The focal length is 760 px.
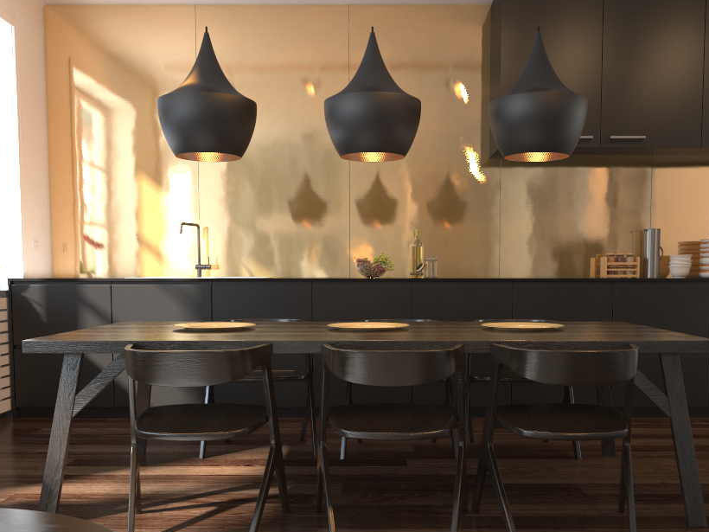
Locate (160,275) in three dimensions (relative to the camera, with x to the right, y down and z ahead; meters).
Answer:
(-1.39, 0.07, 5.55)

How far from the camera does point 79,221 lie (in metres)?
5.57

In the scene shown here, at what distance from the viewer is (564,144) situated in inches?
124

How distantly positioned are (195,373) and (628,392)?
151 cm

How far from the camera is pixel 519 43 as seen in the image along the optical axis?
5002mm

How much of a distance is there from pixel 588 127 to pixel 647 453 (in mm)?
2196

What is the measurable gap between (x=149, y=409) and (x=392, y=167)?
10.1ft

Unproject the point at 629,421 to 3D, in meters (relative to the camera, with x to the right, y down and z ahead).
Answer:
(0.99, 0.56, 2.69)

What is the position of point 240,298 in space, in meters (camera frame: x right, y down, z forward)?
(-0.71, 0.21, 4.82)

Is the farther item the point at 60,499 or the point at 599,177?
the point at 599,177

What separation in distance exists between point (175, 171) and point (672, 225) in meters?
3.55

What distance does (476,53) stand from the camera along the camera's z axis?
5484 mm

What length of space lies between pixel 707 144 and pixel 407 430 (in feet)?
11.4

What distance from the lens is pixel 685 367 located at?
472 centimetres

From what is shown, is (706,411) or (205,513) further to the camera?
(706,411)

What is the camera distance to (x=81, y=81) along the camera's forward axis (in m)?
5.58

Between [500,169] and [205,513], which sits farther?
[500,169]

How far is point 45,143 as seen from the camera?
554 centimetres

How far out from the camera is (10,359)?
486cm

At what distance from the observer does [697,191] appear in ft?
17.8

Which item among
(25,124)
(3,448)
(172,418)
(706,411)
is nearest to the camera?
(172,418)

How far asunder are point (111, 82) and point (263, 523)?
12.6 ft

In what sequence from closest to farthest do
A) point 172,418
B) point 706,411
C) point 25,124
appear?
point 172,418 → point 706,411 → point 25,124
